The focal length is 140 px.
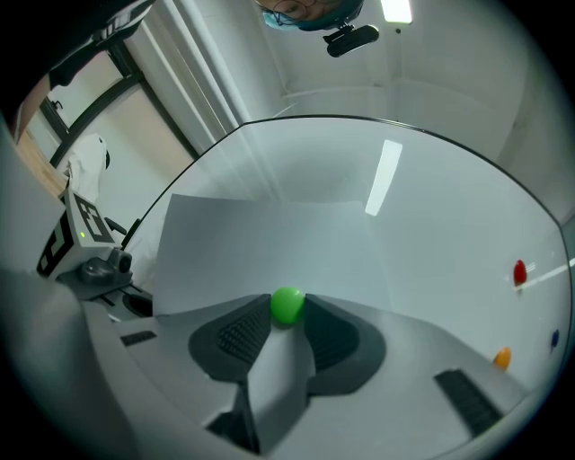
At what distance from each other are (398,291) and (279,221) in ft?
0.43

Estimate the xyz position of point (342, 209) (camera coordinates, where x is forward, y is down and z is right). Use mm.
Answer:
(138, -19, 58)

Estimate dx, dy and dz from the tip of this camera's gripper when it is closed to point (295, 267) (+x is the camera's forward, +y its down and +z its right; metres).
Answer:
(0.021, -0.015, 0.013)

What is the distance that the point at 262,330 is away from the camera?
9.2 cm

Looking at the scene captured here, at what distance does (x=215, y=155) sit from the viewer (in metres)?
0.34

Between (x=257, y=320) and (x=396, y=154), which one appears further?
(x=396, y=154)

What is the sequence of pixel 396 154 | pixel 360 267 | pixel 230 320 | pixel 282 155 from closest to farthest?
pixel 230 320
pixel 360 267
pixel 396 154
pixel 282 155

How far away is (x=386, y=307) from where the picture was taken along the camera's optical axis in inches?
3.95

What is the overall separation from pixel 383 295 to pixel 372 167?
0.15m

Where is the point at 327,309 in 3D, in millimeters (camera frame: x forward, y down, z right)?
(77, 52, 25)

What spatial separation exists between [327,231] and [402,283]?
0.274 ft

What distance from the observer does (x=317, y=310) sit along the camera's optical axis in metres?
0.09

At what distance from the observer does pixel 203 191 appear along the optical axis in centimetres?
24.5

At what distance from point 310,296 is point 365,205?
10.7 cm

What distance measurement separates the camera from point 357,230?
0.13 m

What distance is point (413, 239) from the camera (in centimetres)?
10.1

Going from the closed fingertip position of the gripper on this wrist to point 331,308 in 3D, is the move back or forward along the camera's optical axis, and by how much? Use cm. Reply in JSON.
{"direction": "back", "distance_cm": 2.8}

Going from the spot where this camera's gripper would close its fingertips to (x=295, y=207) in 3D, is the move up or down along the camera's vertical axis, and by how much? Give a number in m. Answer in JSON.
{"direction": "up", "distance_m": 0.075}

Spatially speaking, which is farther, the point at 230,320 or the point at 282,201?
the point at 282,201

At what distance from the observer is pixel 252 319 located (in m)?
0.08

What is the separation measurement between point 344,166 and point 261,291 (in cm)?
18.4

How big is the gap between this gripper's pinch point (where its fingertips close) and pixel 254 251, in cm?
5.3

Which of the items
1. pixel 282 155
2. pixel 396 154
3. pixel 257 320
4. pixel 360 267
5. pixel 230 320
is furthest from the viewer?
pixel 282 155

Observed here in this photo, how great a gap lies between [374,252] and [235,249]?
5.70 inches

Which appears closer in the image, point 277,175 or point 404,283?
point 404,283

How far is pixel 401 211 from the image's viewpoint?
0.386 ft

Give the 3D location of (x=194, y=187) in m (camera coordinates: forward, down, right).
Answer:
(0.272, -0.093, -0.218)
